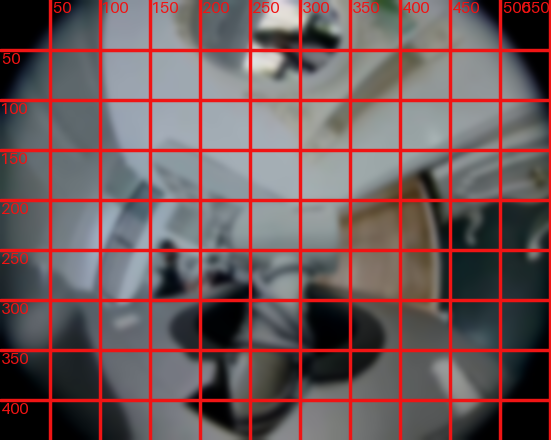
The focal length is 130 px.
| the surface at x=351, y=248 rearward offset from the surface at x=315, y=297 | 24.6 cm |
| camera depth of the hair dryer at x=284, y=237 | 10.3 cm |
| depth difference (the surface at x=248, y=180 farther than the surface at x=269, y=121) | 56.4 cm |
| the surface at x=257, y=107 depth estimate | 47.3 cm |
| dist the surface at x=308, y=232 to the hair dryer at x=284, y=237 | 2.0 cm |
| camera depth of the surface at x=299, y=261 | 9.7 cm |
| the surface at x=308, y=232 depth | 9.9 cm |
